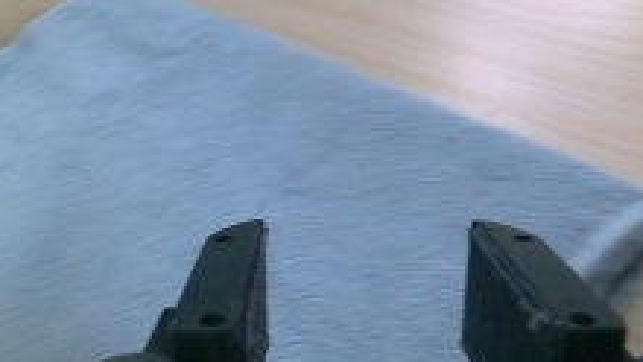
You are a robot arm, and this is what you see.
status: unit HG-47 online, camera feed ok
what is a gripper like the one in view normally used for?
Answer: it's used for grabbing and moving things.
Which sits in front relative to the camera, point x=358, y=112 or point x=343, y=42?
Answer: point x=358, y=112
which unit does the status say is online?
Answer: HG-47
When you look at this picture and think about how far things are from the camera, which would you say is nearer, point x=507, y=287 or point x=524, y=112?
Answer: point x=507, y=287
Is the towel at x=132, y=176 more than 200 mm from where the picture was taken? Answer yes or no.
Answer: yes
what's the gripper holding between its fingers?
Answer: nothing
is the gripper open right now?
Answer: yes, it's open
